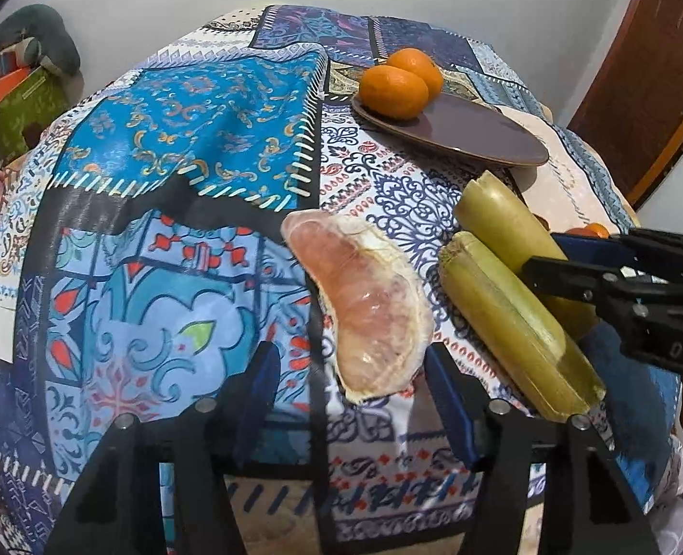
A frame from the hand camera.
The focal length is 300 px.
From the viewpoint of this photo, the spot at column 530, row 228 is 12.6 cm away.
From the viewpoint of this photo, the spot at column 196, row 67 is 23.7 cm away.
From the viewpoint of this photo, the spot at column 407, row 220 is 17.7 cm away.
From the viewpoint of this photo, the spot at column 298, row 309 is 13.3 cm away.
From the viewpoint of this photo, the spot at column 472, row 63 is 41.2 cm away.
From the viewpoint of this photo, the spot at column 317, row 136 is 20.5 cm away.
